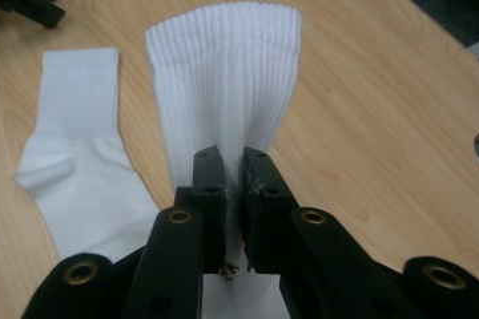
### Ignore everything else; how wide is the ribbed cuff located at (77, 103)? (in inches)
3 in wide.

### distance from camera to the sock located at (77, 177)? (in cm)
Somewhere near 24 cm.

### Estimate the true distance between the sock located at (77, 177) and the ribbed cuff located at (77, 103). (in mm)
I get 73 mm.

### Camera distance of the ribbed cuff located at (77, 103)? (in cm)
The depth is 26 cm.

